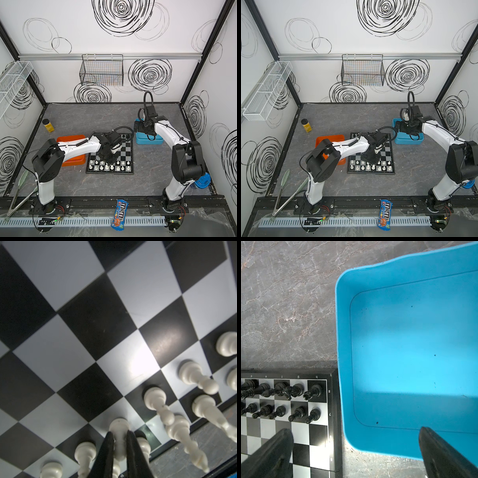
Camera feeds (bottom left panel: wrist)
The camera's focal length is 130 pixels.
Along the hand's up/down axis, how far is the white pawn at (119, 426) from the gripper's pointing line? Use m.
=> Up 0.006m
